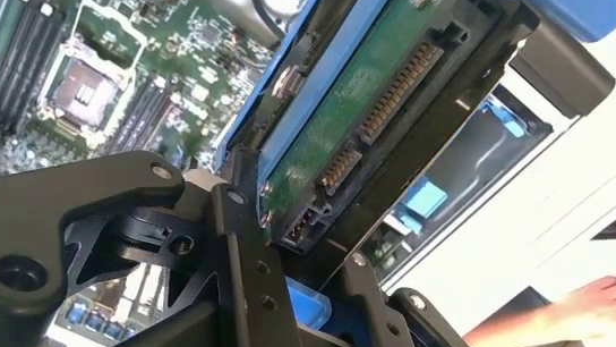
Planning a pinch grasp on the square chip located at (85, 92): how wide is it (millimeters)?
50 millimeters
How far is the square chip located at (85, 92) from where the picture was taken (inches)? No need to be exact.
18 inches
